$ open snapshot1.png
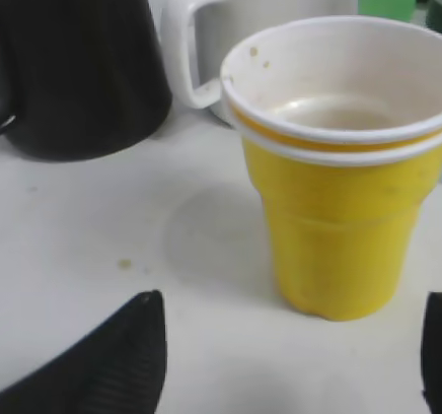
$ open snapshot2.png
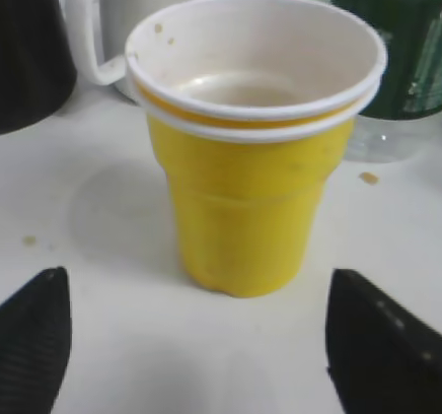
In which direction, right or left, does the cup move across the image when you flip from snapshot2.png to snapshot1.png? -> right
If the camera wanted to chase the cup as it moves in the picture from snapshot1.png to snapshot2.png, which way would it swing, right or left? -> left
